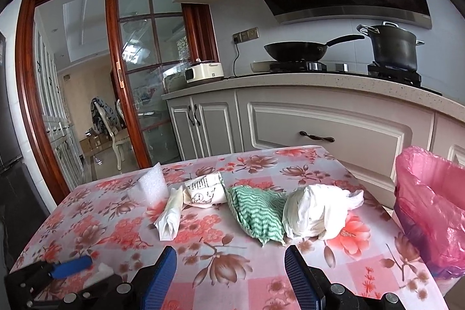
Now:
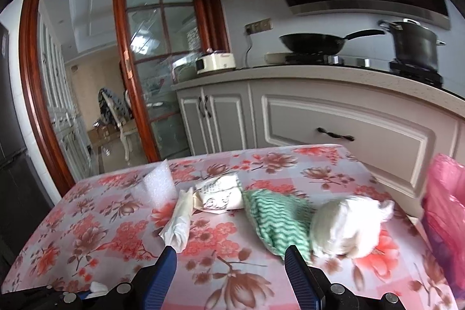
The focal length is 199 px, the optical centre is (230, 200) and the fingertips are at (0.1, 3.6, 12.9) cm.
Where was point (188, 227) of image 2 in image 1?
[178, 219]
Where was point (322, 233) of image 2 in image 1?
[292, 216]
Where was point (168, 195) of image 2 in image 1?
[161, 194]
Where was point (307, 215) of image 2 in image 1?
[282, 205]
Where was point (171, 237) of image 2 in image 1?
[164, 226]
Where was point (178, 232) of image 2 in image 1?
[170, 221]
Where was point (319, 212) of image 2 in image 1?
[289, 200]
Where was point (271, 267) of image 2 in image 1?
[250, 248]
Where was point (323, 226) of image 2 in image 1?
[293, 211]
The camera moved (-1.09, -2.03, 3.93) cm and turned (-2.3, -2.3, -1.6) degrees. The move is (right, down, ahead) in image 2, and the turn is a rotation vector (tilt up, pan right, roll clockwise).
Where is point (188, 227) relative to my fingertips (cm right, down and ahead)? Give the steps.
In image 1: (178, 219)
Lens distortion: too large to triangulate
Depth ≈ 22.5 cm
Right of the camera ≈ -4.9 cm
Down from the camera ≈ 3.2 cm
Offset = (right, down, depth) − fingertips = (-4.9, 3.2, 22.5) − (0.1, 3.6, 12.9) = (-5.0, -0.4, 9.6) cm
Would the fingertips close on that exact spot? no
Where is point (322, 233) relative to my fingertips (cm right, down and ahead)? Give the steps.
In image 1: (292, 216)
Lens distortion: too large to triangulate
Depth ≈ 17.4 cm
Right of the camera ≈ 8.8 cm
Down from the camera ≈ 3.1 cm
Offset = (right, down, depth) − fingertips = (8.8, 3.1, 17.4) − (0.1, 3.6, 12.9) = (8.7, -0.5, 4.5) cm
Would the fingertips close on that exact spot? no
